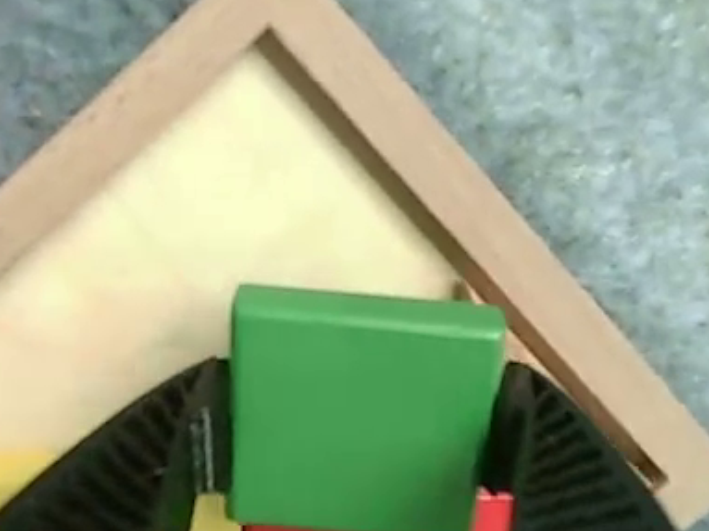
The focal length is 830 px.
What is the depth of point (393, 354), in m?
0.112
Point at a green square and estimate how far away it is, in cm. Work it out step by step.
Position in the image: (363, 395)
Endpoints: (233, 405), (488, 424)
Apparent size = √((488 − 233)² + (424 − 405)²) = 256 px
Physical size ≈ 3.5 cm
Depth = focal length × physical size / apparent size = 830 × 3.5 / 256 = 11.3 cm
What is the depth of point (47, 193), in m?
0.125
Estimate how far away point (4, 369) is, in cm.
13.6
